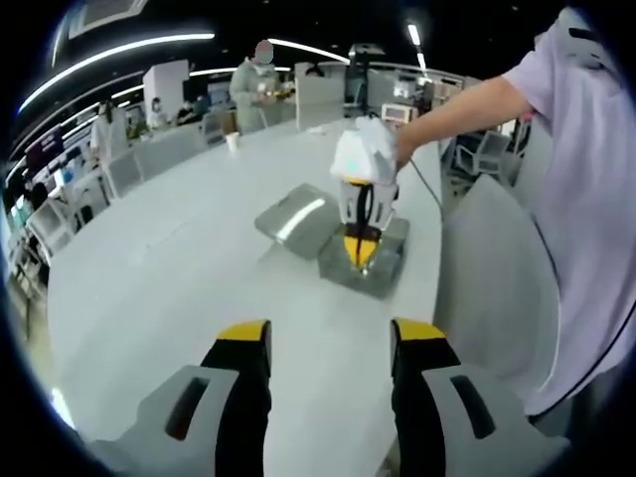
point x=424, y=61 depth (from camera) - 379.4 cm
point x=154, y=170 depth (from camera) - 80.4 cm
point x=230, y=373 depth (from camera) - 5.8 cm
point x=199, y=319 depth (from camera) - 26.5 cm
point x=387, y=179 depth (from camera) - 23.5 cm
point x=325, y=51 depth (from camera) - 404.1 cm
